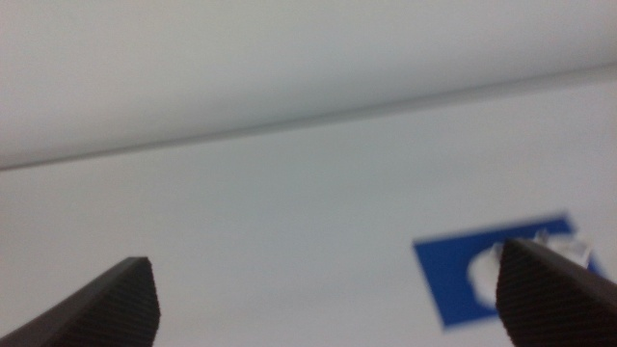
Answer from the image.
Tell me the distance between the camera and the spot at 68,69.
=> The camera is 544 millimetres from the spot at 68,69.
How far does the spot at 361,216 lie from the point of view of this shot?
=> Looks like 546 millimetres.
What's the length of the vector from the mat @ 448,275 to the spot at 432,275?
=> I get 18 millimetres.
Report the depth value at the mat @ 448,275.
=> 491 millimetres or so.
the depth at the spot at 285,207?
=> I'd say 550 millimetres.
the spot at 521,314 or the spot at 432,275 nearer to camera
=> Going with the spot at 521,314.
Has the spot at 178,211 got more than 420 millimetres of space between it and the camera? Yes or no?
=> yes
